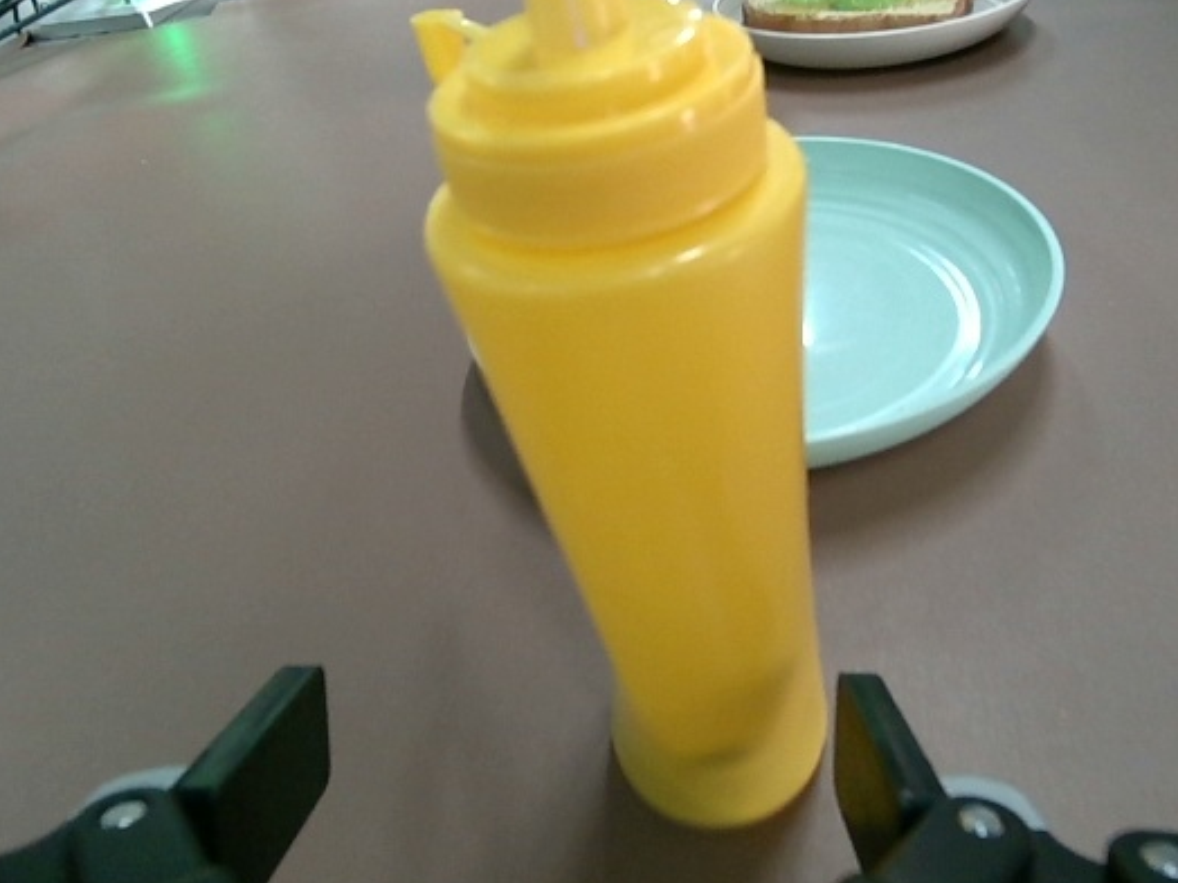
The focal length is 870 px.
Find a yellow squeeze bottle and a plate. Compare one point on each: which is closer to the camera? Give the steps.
Yellow squeeze bottle: at (619, 214), depth ≈ 8.6 cm
Plate: at (934, 268), depth ≈ 30.8 cm
Compare the depths: 8.6 < 30.8
Closer to the camera: yellow squeeze bottle
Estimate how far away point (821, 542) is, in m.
0.228
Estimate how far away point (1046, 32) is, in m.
0.511
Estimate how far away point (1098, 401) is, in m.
0.254
